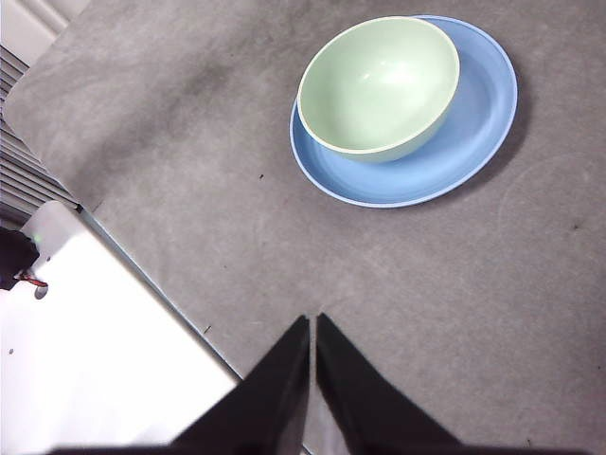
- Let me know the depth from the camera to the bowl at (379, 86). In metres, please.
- about 0.415 m
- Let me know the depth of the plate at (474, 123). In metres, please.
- about 0.375 m
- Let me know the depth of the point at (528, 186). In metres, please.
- about 0.340 m
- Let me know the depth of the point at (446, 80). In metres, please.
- about 0.354 m
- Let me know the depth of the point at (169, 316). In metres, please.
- about 0.412 m
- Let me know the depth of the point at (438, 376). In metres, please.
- about 0.312 m
